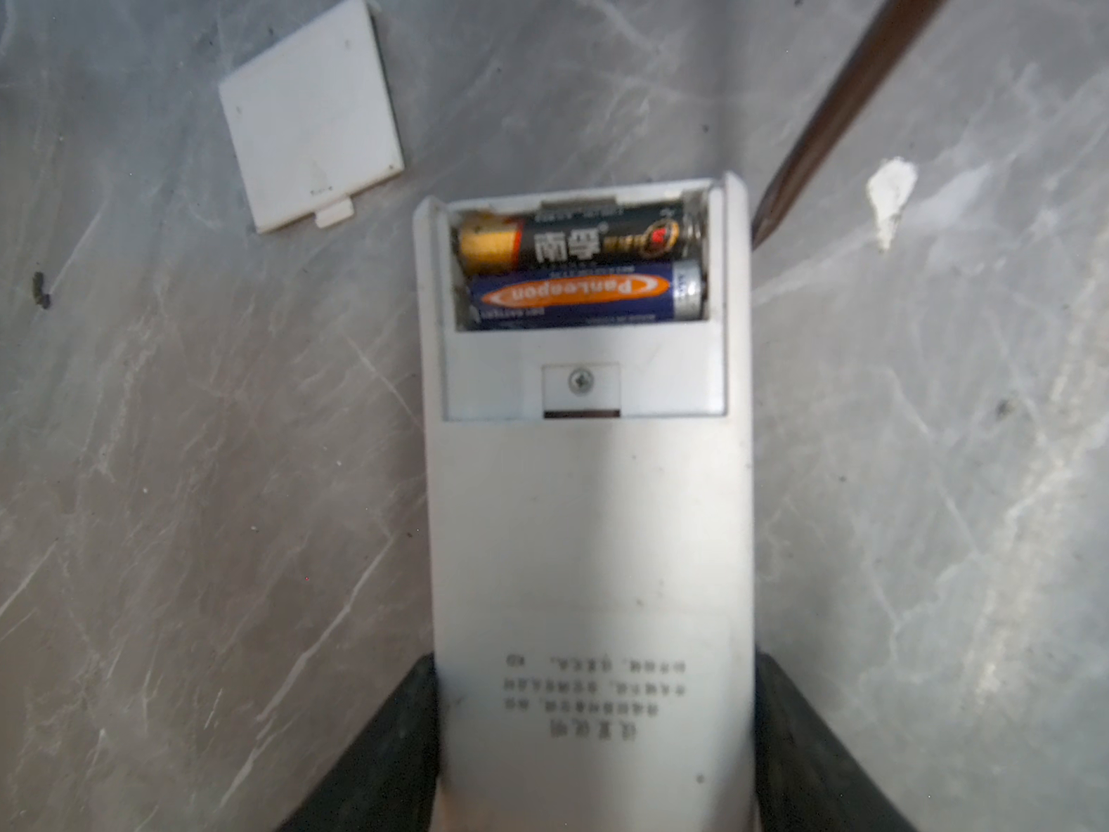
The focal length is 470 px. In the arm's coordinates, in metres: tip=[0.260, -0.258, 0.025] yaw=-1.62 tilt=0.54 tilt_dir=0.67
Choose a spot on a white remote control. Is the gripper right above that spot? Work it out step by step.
White remote control: pixel (589, 547)
Going straight down, the gripper lands at: (592, 686)
Gap right in the image ≈ 0.004 m
Gap up in the image ≈ 0.029 m
Image right, in the arm's axes = (cos(yaw), sin(yaw)) = (cos(-1.62), sin(-1.62)) = (-0.049, -0.999)
Image up, in the arm's axes = (-sin(yaw), cos(yaw)) = (0.999, -0.049)
Move = gap right × image right + gap up × image up = 0.004 × (-0.049, -0.999) + 0.029 × (0.999, -0.049) = (0.029, -0.005) m
New position = tip + move = (0.260, -0.258) + (0.029, -0.005) = (0.289, -0.263) m
Length of the move = √(0.029² + (-0.005)²) = 0.029 m
Lined up (within 0.02 m)? 0.029 ≥ 0.02, so no
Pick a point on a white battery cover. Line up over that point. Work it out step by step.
White battery cover: pixel (311, 116)
Going straight down, the gripper lands at: (592, 686)
Gap right in the image ≈ -0.077 m
Gap up in the image ≈ 0.117 m
Image right, in the arm's axes = (cos(yaw), sin(yaw)) = (cos(-1.62), sin(-1.62)) = (-0.049, -0.999)
Image up, in the arm's axes = (-sin(yaw), cos(yaw)) = (0.999, -0.049)
Move = gap right × image right + gap up × image up = -0.077 × (-0.049, -0.999) + 0.117 × (0.999, -0.049) = (0.121, 0.071) m
New position = tip + move = (0.260, -0.258) + (0.121, 0.071) = (0.381, -0.187) m
Length of the move = √(0.121² + 0.071²) = 0.140 m
Lined up to begin with (within 0.02 m)? 0.140 ≥ 0.02, so no
